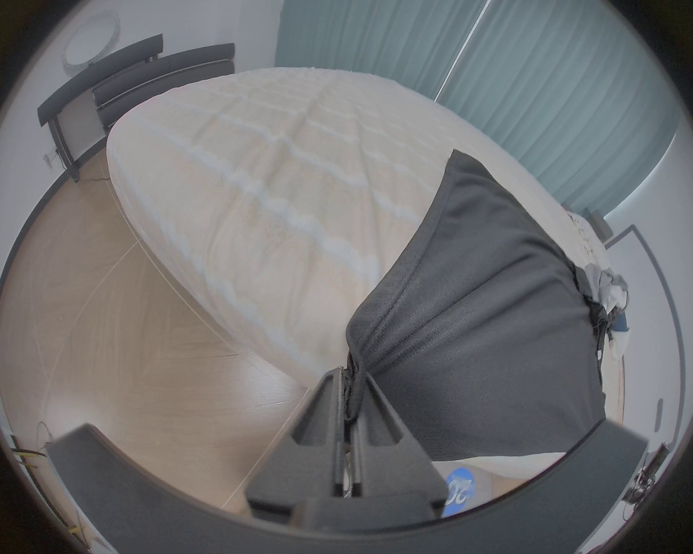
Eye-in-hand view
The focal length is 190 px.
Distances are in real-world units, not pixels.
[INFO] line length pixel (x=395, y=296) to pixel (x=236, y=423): 50.1 cm
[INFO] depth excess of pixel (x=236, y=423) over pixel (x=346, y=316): 22.2 cm
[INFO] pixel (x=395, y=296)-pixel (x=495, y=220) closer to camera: Pixel (x=395, y=296)
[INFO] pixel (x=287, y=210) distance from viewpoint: 13.4 cm
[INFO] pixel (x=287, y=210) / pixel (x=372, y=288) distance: 8.5 cm
